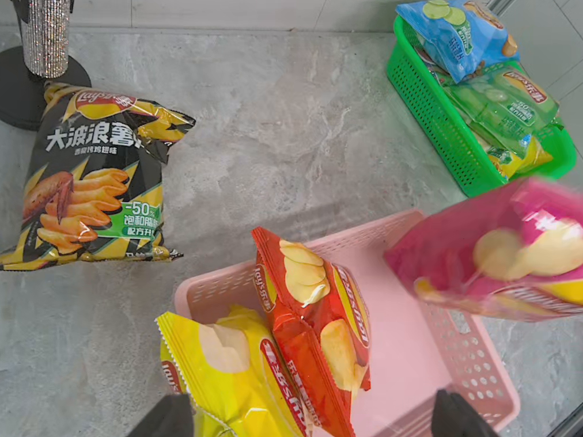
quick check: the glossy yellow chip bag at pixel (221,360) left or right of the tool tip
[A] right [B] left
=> B
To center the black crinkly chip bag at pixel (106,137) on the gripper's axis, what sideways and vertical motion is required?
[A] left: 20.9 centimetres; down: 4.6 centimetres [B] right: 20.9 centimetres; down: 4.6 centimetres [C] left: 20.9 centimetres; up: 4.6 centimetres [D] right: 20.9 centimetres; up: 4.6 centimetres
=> A
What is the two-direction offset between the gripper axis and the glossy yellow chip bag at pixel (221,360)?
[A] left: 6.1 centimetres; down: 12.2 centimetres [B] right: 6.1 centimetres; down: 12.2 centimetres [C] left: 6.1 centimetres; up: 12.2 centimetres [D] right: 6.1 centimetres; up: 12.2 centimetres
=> A
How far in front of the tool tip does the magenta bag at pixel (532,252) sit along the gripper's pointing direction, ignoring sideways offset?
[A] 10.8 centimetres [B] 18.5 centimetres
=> B
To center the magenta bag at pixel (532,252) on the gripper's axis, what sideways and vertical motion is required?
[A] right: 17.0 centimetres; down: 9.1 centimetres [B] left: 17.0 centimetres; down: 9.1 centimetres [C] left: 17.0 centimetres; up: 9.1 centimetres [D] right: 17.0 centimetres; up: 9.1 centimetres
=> A
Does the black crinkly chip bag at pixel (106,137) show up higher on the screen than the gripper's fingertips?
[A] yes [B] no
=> A
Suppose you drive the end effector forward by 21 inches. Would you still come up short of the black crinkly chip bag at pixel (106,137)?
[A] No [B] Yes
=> A
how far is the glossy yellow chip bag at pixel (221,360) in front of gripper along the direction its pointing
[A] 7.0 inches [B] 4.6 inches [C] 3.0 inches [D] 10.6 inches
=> B
